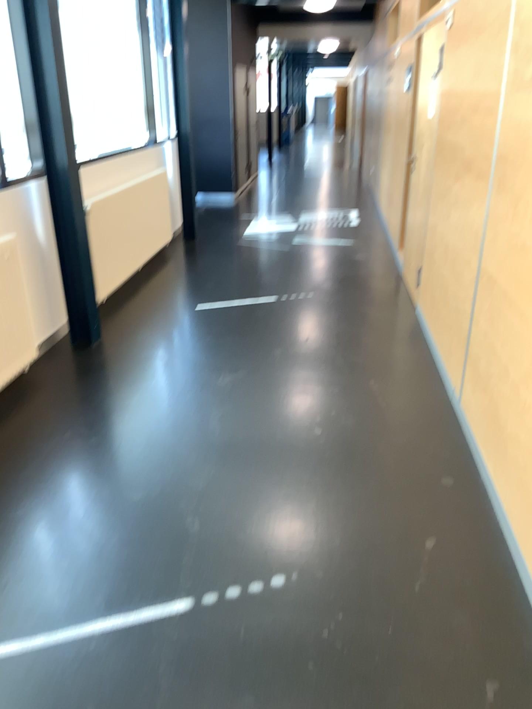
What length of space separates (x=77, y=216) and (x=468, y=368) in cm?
264

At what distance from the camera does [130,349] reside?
3957 millimetres

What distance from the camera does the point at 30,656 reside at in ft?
5.83

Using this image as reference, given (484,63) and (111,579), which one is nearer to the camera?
(111,579)

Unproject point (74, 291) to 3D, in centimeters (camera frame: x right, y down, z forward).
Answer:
(-128, -38, 399)

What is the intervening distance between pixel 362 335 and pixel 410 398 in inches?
37.2

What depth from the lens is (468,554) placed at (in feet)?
7.11

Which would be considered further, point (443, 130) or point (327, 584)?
point (443, 130)

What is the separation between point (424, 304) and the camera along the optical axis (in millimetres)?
4164

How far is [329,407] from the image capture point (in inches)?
126

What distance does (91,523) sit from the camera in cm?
233

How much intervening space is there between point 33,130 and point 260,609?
2.99m

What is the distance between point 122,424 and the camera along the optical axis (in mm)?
3045

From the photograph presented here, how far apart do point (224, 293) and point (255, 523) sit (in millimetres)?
2912

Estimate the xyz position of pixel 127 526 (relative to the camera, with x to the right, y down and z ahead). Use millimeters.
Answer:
(-538, 704, 2316)

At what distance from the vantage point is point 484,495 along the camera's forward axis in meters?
2.44

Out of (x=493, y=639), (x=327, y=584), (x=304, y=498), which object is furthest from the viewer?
(x=304, y=498)

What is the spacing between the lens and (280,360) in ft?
12.4

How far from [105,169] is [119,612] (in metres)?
3.79

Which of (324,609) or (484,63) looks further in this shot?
(484,63)

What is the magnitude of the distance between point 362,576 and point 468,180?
198cm

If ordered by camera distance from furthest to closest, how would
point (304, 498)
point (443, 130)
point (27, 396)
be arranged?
1. point (443, 130)
2. point (27, 396)
3. point (304, 498)

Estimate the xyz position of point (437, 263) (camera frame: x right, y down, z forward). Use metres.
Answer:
(1.09, -0.53, 3.72)
